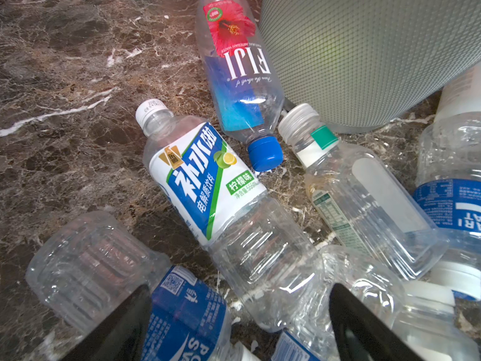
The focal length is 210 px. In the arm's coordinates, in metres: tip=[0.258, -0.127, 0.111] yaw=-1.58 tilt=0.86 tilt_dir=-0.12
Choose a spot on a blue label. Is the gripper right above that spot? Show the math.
Blue label: pixel (185, 315)
Going straight down, the gripper lands at: (222, 282)
Offset right in the picture ≈ -0.025 m
Offset up in the picture ≈ -0.013 m
Picture right, in the arm's axes = (cos(yaw), sin(yaw)) = (cos(-1.58), sin(-1.58)) = (-0.009, -1.000)
Picture up, in the arm's axes = (-sin(yaw), cos(yaw)) = (1.000, -0.009)
Move = offset right × picture right + offset up × picture up = -0.025 × (-0.009, -1.000) + (-0.013) × (1.000, -0.009) = (-0.013, 0.025) m
New position = tip + move = (0.258, -0.127) + (-0.013, 0.025) = (0.245, -0.102) m
Length of the move = √((-0.013)² + 0.025²) = 0.028 m
Lined up (within 0.02 m)? 0.028 ≥ 0.02, so no
